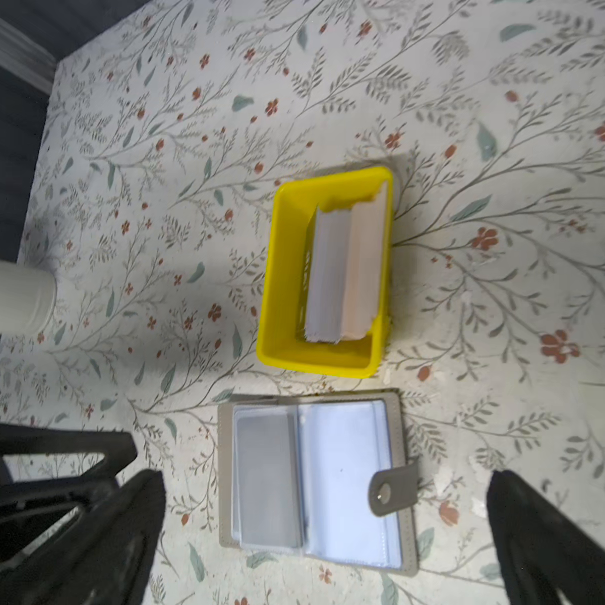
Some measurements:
Best lateral move for the gripper to clear the book at (340, 273): left.
Looking at the image, the grey card holder at (315, 482) is positioned relative to the book at (340, 273) in this vertical direction: down.
